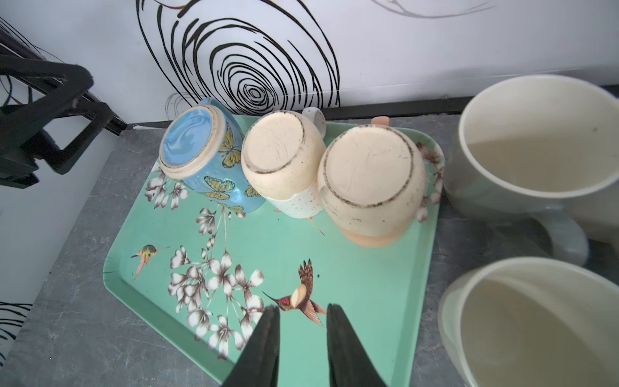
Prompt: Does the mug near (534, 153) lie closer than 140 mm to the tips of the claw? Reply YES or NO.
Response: NO

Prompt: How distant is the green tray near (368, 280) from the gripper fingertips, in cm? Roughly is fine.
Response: 15

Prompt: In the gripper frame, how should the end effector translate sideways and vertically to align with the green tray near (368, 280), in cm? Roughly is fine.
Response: right: 7, down: 9

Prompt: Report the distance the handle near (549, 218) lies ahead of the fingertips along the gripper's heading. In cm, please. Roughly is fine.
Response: 5

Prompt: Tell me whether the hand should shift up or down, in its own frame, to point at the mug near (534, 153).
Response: up

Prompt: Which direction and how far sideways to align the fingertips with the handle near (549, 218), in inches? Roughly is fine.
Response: right: 6

